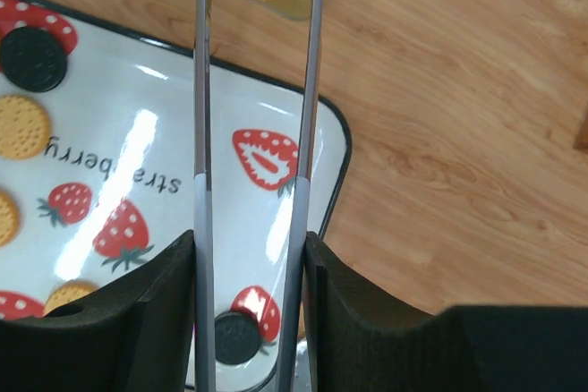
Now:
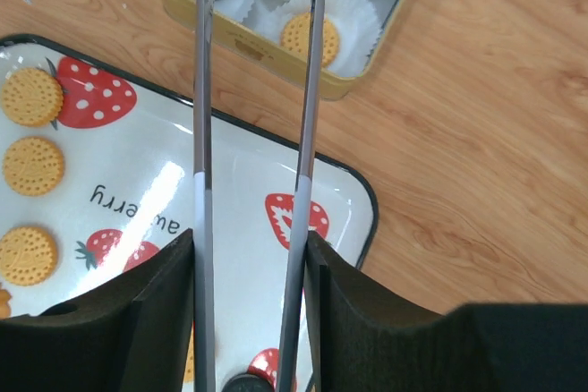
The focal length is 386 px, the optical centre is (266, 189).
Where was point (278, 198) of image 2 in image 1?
[246, 134]
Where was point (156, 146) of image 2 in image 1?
[107, 88]
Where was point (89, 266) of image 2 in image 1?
[54, 223]
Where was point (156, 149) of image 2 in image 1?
[108, 92]
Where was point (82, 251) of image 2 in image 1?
[45, 209]
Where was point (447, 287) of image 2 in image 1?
[424, 210]
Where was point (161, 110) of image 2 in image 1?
[107, 47]
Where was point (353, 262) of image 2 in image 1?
[329, 194]
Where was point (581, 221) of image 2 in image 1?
[557, 133]
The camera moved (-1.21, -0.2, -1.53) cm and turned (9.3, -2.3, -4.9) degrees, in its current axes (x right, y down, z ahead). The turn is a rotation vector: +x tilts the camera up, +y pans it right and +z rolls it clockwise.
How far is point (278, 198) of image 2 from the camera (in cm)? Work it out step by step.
Same point in image 1: (246, 134)
Lens distortion: small
Without the rotation = (246, 134) rotated by (-9.3, 2.3, 4.9) degrees = (264, 196)
Disparity in x = 264 − 278 = -14 px
Pixels from centre = 264 − 266 = -2 px
Depth = (focal length × move right − pixels from centre × move ahead) ÷ disparity = (386 × (-1.21) − (-2) × (-1.53)) ÷ (-14) = (-467.06 − 3.06) ÷ (-14) = -470.12 ÷ (-14) = 33.6 cm
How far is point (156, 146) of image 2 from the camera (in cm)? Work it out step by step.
Same point in image 1: (107, 88)
Lens distortion: small
Without the rotation = (107, 88) rotated by (-9.3, 2.3, 4.9) degrees = (136, 142)
Disparity in x = 136 − 156 = -20 px
Pixels from centre = 136 − 266 = -130 px
Depth = (focal length × move right − pixels from centre × move ahead) ÷ disparity = (386 × (-1.21) − (-130) × (-1.53)) ÷ (-20) = (-467.06 − 198.9) ÷ (-20) = -665.96 ÷ (-20) = 33.3 cm
